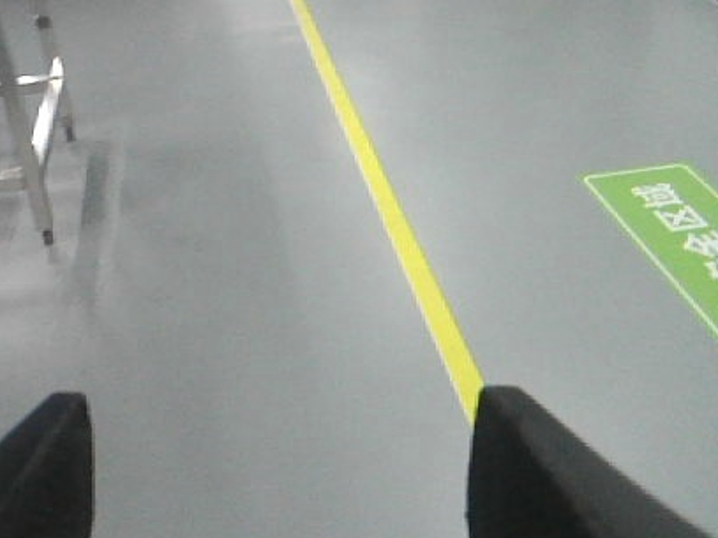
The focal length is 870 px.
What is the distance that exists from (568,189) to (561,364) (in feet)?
2.099

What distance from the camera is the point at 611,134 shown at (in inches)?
92.79

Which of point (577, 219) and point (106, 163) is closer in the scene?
point (577, 219)

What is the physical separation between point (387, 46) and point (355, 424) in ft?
5.839

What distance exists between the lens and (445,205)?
209.2 centimetres

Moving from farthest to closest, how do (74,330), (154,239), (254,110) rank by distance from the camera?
(254,110) → (154,239) → (74,330)

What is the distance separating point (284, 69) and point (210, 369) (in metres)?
1.470

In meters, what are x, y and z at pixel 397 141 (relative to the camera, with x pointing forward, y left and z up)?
(2.377, -0.106, 0.346)

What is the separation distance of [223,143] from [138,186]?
0.296 meters

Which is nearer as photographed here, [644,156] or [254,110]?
[644,156]

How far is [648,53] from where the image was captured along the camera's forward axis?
280.3cm

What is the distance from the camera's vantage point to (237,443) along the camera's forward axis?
1.483 metres

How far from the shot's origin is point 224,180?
223.0 centimetres

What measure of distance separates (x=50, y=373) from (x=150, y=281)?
32.2cm

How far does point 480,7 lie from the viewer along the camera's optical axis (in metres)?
3.233

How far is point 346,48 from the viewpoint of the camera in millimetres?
2966

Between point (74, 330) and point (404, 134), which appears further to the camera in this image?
point (404, 134)

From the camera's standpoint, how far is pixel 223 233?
6.649ft

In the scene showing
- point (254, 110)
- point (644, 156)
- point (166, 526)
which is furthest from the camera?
point (254, 110)

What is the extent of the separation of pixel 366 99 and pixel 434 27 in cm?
63.5

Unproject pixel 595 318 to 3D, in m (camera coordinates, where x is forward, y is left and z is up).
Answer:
(1.730, -0.451, -0.093)

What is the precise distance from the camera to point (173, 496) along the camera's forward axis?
1.390 meters

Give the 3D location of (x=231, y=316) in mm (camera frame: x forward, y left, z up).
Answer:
(1767, 258, -98)
